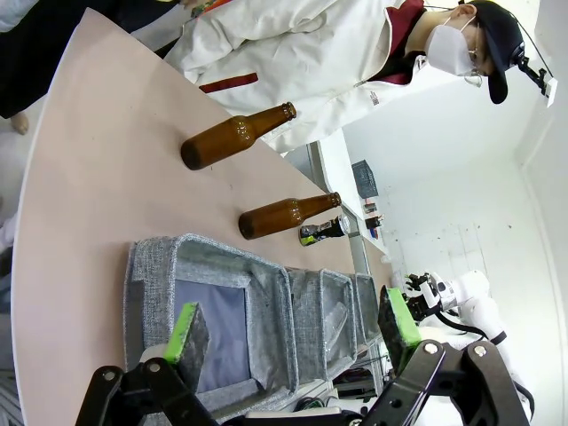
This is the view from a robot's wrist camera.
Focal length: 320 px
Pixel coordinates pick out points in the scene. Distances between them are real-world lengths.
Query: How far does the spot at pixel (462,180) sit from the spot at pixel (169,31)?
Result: Approx. 337 cm
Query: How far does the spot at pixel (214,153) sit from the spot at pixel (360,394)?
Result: Approx. 241 cm
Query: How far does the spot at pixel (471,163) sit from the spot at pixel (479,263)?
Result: Approx. 118 cm
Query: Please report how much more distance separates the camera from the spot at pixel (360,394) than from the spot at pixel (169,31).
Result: Approx. 48 cm
